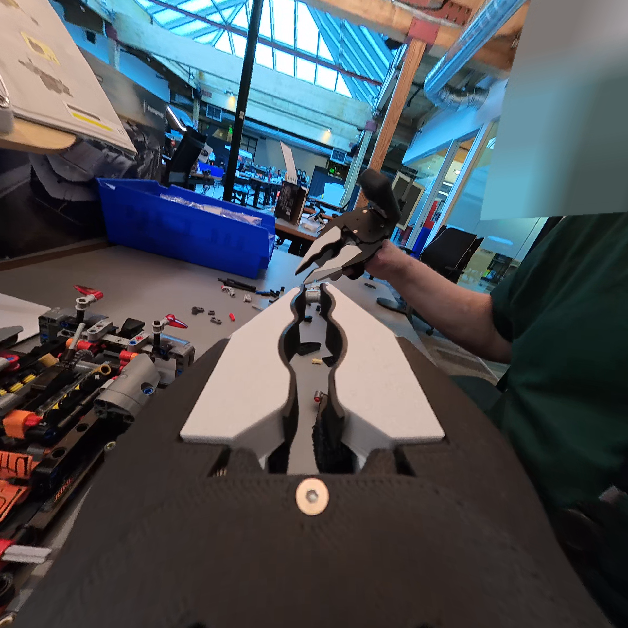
Length of the straight line joining the instruction booklet at (51, 68) and the blue bin at (186, 224)?
Answer: I get 230 mm.
Where along the depth axis is the point at (353, 313), counting from the camera?
Answer: Looks like 108 mm.
What's the difference between how far the grey table at (153, 288) is and how far the instruction booklet at (51, 68) is from the camera?
Answer: Roughly 132 mm.
Which has the larger depth value, the point at (113, 336) or the blue bin at (186, 224)?
Answer: The blue bin at (186, 224).
Looking at this photo, what's the depth of the point at (248, 444)?
Answer: The camera is 65 mm from the point at (248, 444).
How much distance lies between the grey table at (153, 288) and the point at (353, 313), point to point?
Answer: The distance is about 361 mm.
Which one is less deep in the scene, the point at (473, 118) or the point at (213, 613)?
Answer: The closer one is the point at (213, 613).
